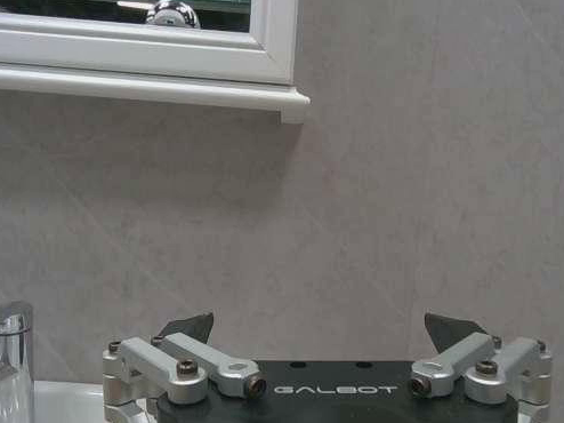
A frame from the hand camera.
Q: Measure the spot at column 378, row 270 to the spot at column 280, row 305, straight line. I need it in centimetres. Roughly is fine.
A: 14 centimetres
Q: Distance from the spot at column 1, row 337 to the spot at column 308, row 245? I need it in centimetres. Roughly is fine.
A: 36 centimetres
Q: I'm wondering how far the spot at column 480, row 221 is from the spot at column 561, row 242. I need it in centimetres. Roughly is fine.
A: 11 centimetres
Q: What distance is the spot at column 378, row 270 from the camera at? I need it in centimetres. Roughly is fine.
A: 58 centimetres
